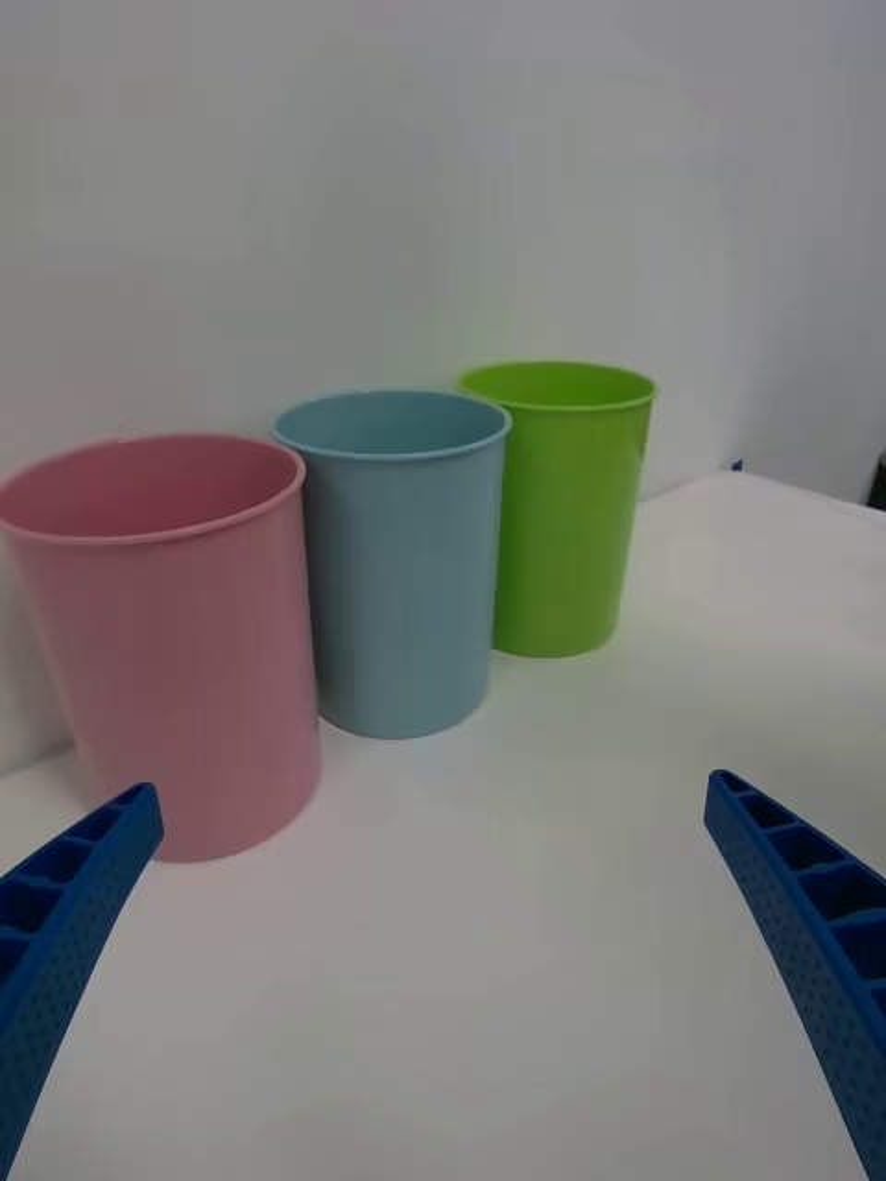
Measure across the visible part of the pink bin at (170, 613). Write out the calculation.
True size ≈ 26.5 cm
Edge pixels: (149, 437), (170, 859)
Size in the image = √((170 − 149)² + (859 − 437)²) = 423 px
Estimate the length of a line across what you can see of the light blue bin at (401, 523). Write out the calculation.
True size ≈ 26.6 cm
Edge pixels: (380, 737), (393, 392)
Size in the image = √((393 − 380)² + (737 − 392)²) = 345 px
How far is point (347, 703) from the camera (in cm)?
53.6
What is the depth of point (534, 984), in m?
0.377
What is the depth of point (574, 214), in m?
0.655
